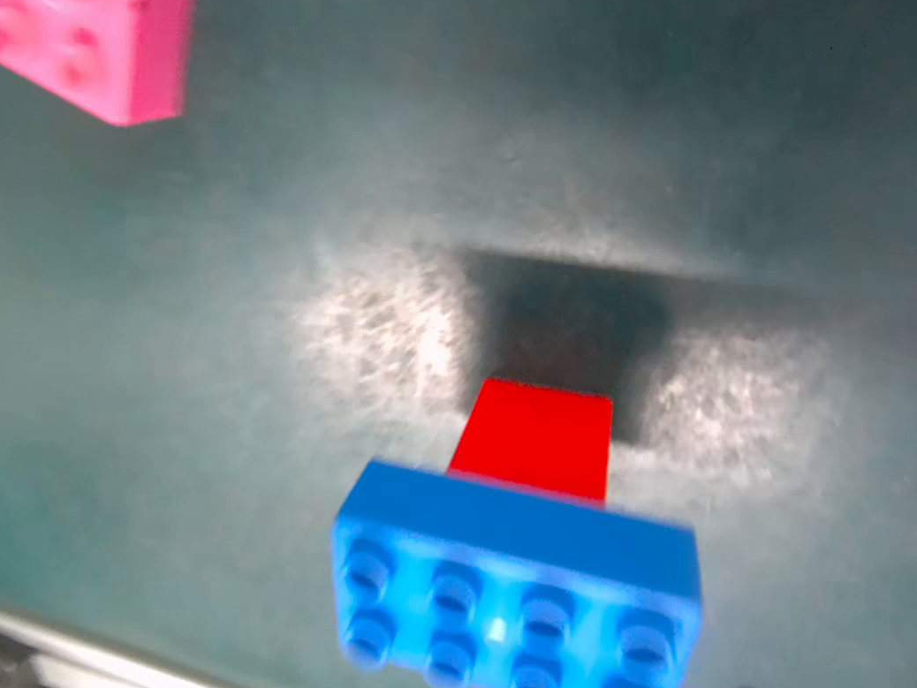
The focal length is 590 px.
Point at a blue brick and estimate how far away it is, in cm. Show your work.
Position in the image: (529, 597)
Endpoints: (333, 557), (691, 646)
Span in pixels = sqrt((691 - 333)^2 + (646 - 557)^2) = 369 px
True span: about 6.5 cm
Depth = focal length * true span / span in pixels = 590 * 6.5 / 369 = 10.4 cm
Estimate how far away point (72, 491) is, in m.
0.24
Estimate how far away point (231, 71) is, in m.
0.14
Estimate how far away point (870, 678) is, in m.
0.16
